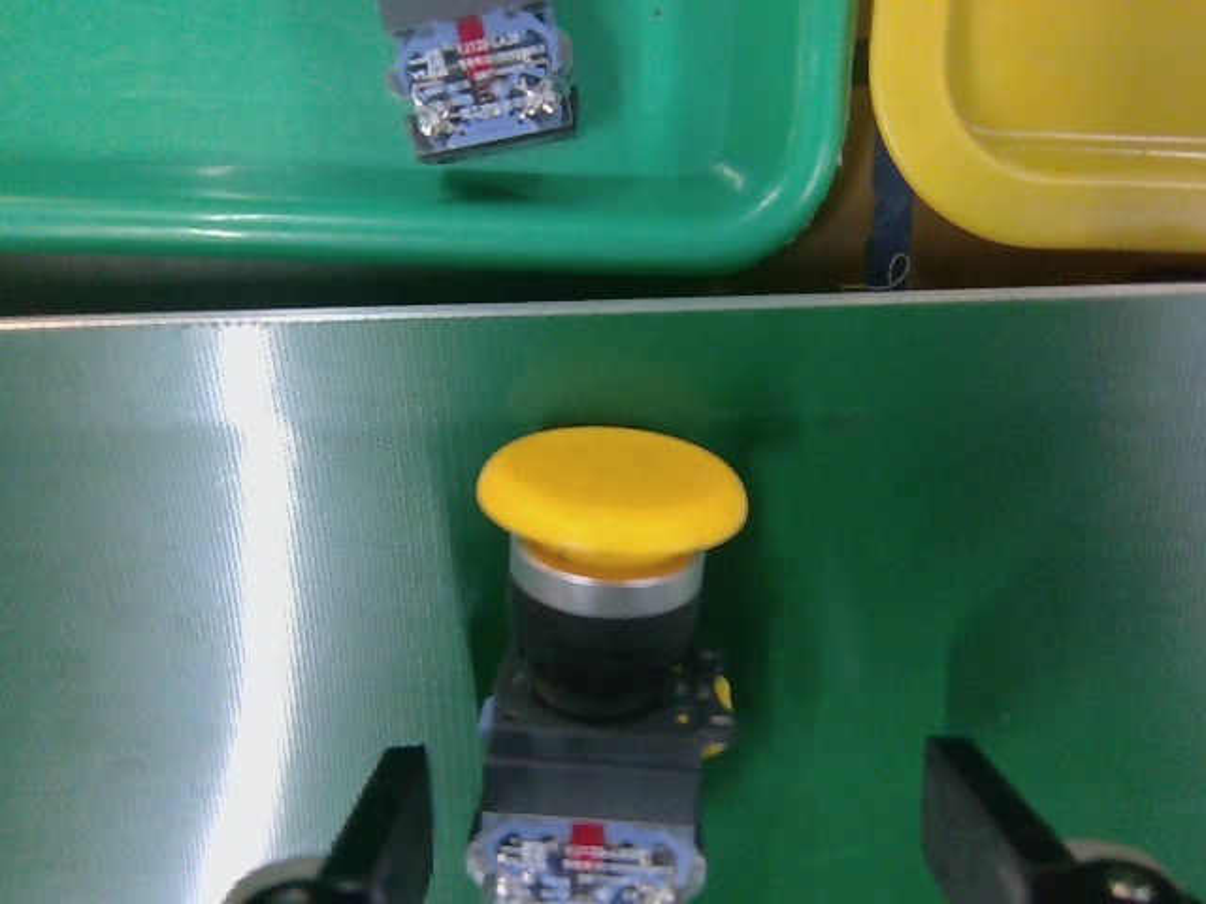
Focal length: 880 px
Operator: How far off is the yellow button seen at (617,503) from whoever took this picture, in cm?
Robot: 12.6 cm
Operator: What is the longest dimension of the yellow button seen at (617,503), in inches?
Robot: 1.6 in
